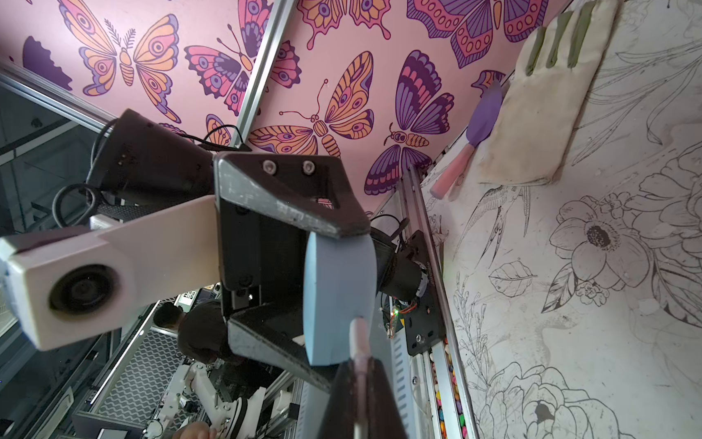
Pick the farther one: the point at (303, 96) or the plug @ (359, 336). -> point at (303, 96)
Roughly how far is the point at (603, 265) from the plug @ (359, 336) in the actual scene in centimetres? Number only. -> 25.7
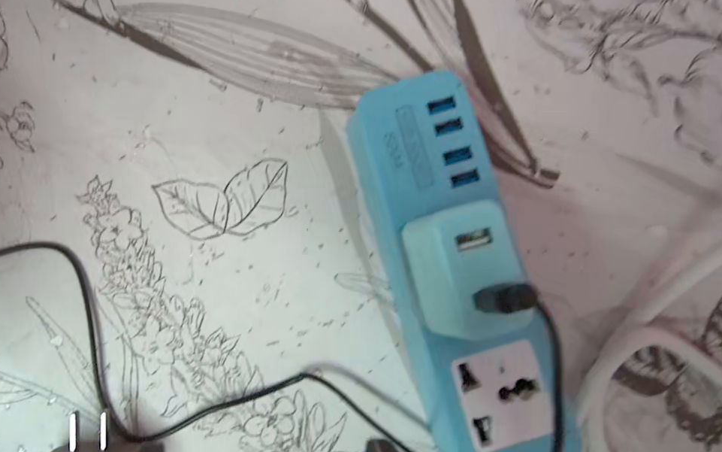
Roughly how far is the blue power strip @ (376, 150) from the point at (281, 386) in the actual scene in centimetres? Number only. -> 10.7
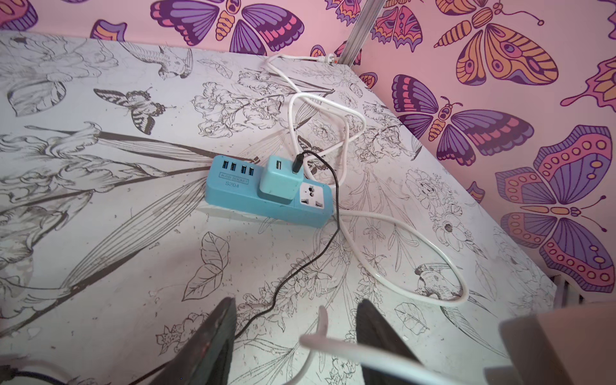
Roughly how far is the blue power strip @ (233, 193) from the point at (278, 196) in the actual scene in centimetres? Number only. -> 5.0
